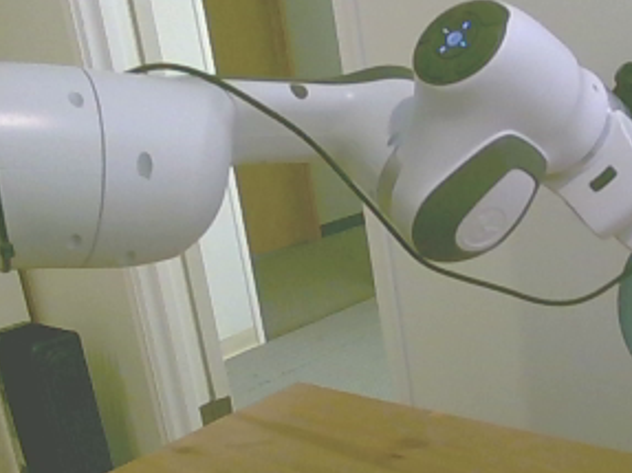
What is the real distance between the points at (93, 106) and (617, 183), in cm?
36.0
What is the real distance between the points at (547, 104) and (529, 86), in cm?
2.2
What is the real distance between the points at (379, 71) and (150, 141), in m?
0.26
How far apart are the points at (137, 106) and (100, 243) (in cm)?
7.4
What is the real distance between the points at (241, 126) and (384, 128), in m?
0.10
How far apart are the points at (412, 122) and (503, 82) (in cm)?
6.9
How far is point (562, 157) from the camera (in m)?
0.62
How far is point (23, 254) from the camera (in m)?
0.43
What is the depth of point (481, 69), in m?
0.54
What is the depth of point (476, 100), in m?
0.55
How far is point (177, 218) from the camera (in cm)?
46.4
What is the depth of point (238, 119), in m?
0.56
